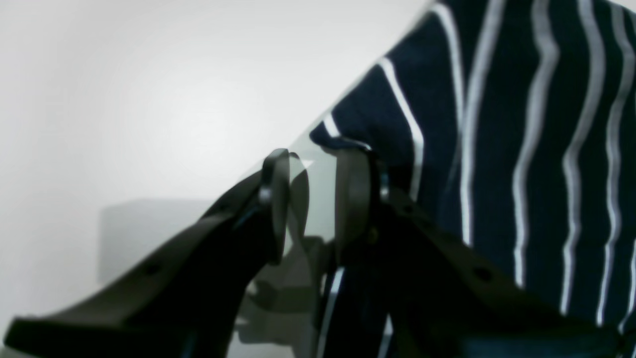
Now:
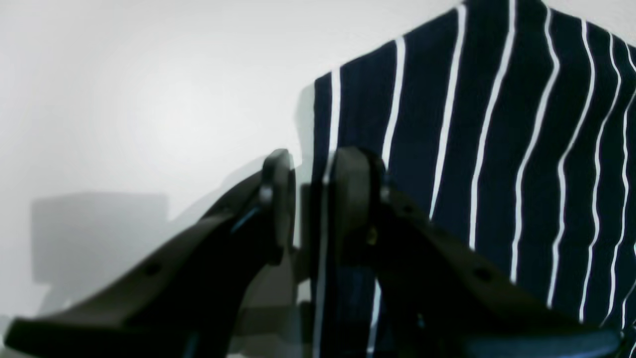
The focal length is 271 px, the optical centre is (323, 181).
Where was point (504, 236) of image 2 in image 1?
[511, 243]
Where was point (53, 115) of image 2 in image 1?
[50, 166]
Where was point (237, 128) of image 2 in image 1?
[220, 158]
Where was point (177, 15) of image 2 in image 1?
[152, 56]
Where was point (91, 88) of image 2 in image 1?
[80, 138]
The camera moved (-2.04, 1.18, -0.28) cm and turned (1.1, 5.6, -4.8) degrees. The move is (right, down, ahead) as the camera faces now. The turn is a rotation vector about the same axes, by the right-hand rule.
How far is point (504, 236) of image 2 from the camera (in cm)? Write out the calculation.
Same point in image 1: (511, 243)
Lens distortion: small
With the camera's turn undone = (511, 243) rotated by (-1.1, -5.6, 4.8) degrees = (469, 258)
Shift in x = 469 - 504 = -35 px
Pixels from centre = 469 - 323 = 146 px
Depth = (focal length * move right - pixels from centre * move ahead) / shift = (271 * (-2.04) - 146 * (-0.28)) / (-35) = (-552.84 - (-40.88)) / (-35) = -511.96 / (-35) = 14.6 cm
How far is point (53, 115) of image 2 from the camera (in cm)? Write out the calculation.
Same point in image 1: (50, 166)
Lens distortion: small
With the camera's turn undone = (50, 166) rotated by (-1.1, -5.6, 4.8) degrees = (-6, 143)
Shift in x = -6 - 53 = -59 px
Pixels from centre = -6 - 323 = -329 px
Depth = (focal length * move right - pixels from centre * move ahead) / shift = (271 * (-2.04) - (-329) * (-0.28)) / (-59) = (-552.84 - 92.12) / (-59) = -644.96 / (-59) = 10.9 cm
